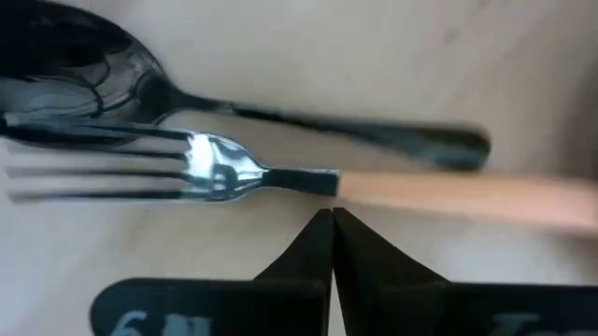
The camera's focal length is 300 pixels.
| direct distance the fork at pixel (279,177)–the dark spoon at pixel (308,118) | 0.9 inches |
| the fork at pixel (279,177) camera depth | 4.0 inches |
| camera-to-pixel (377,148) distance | 4.2 inches |
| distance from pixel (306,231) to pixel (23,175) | 3.5 inches |
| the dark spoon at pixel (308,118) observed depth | 3.9 inches |
